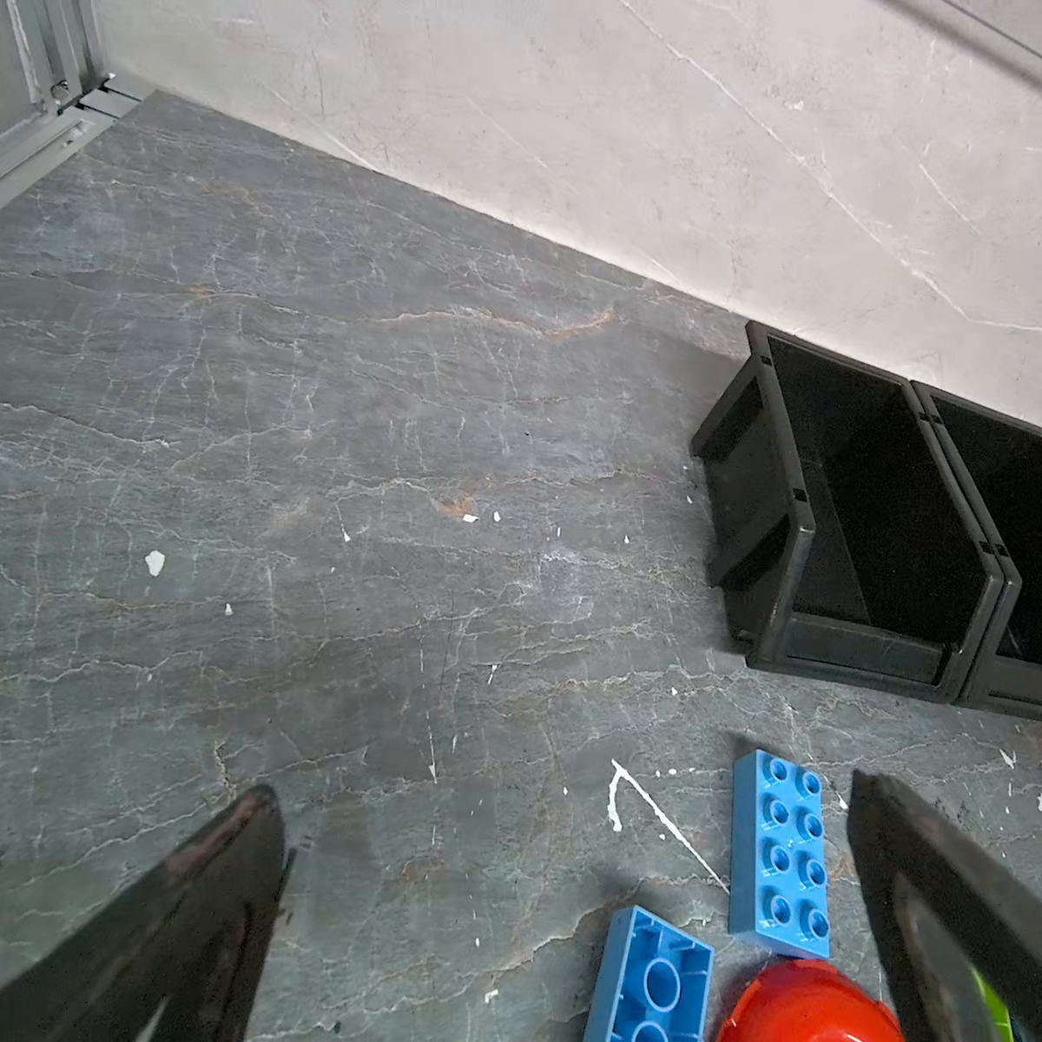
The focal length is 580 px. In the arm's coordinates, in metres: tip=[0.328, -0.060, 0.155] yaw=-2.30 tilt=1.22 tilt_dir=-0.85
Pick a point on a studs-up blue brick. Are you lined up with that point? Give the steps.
Studs-up blue brick: pixel (779, 852)
Going straight down, the gripper lands at: (432, 947)
Offset right in the picture ≈ 0.132 m
Offset up in the picture ≈ 0.031 m
Picture right, in the arm's axes = (cos(yaw), sin(yaw)) = (cos(-2.30), sin(-2.30)) = (-0.666, -0.746)
Picture up, in the arm's axes = (-sin(yaw), cos(yaw)) = (0.746, -0.666)
Move = offset right * picture right + offset up * picture up = 0.132 * (-0.666, -0.746) + 0.031 * (0.746, -0.666) = (-0.065, -0.119) m
Target = tip + move = (0.328, -0.060) + (-0.065, -0.119) = (0.263, -0.179) m
Distance to move = sqrt((-0.065)^2 + (-0.119)^2) = 0.136 m
Lined up (within 0.02 m)? 0.136 >= 0.02, so no
